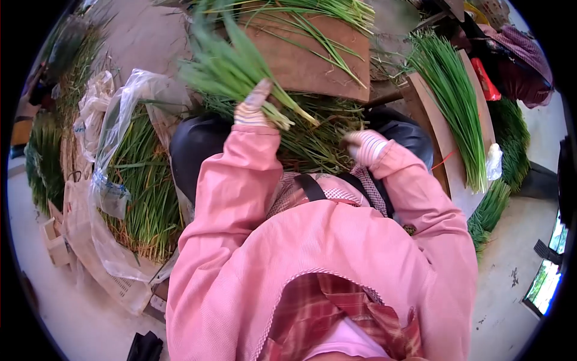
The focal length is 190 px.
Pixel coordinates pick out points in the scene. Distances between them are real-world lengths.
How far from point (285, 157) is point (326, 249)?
41.8cm

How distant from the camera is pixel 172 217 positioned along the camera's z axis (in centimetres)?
48.4

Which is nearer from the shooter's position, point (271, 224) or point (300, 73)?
point (271, 224)

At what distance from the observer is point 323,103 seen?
1.793ft

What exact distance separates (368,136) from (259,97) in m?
0.221

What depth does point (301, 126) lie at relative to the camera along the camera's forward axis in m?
0.506

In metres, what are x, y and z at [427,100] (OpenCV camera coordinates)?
(0.363, -0.218, 0.353)

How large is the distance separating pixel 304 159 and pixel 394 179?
28.2cm

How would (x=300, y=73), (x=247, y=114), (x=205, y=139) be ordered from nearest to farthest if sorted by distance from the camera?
(x=247, y=114)
(x=205, y=139)
(x=300, y=73)

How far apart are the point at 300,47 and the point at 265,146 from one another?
27.3cm

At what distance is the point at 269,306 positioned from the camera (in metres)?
0.155

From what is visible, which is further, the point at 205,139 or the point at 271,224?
the point at 205,139

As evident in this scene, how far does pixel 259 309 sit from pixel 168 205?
1.530 ft

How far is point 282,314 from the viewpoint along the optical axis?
0.475ft

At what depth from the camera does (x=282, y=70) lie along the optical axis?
35.5cm

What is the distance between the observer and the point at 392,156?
29.2 cm

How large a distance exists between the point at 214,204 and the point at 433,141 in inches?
21.98

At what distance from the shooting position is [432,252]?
0.628 feet

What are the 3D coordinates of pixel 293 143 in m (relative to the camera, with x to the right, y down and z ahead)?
(0.007, -0.109, 0.506)

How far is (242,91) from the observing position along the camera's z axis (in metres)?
0.268

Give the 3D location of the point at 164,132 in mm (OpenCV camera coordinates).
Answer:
(-352, -141, 410)

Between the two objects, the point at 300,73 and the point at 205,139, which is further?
the point at 300,73

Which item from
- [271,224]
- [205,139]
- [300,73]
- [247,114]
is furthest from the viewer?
[300,73]
